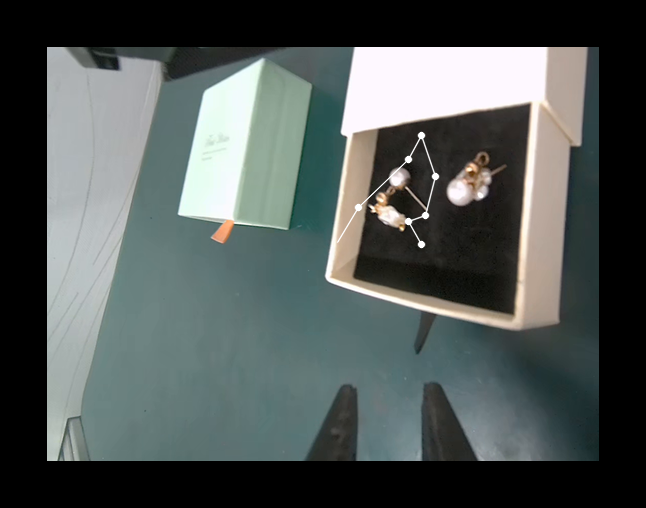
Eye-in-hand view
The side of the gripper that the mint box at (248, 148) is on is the left.
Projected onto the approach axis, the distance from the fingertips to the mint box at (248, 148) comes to 13.2cm.
